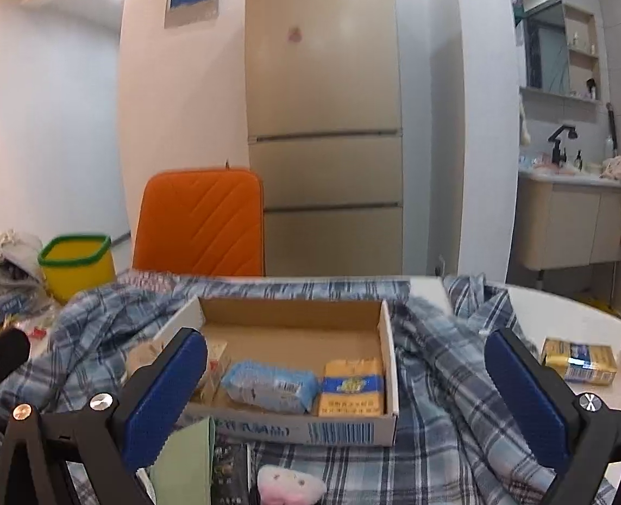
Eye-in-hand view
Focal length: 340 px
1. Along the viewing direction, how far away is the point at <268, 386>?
The camera sees the point at <268, 386> at a depth of 277 mm.
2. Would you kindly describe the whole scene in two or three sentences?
This is an indoor scene with an open cardboard box of small packages on a table draped in blue and grey plaid fabric, with dark gripper fingers on either side. Behind the table are an orange chair, a yellow bin with a green rim and a tall beige refrigerator. On the right, a washbasin with a dark faucet sits below a mirrored cabinet.
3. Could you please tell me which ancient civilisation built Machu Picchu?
Machu Picchu was built by the Inca civilisation.
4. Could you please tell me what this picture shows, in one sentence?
A robot's two-fingered gripper is in front of a table covered with a plaid cloth, where an open cardboard box holds a few small packages.
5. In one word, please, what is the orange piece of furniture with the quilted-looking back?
Chair
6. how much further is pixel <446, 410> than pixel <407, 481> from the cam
Subtracting the depth of pixel <407, 481> from that of pixel <446, 410> gives 55 mm.
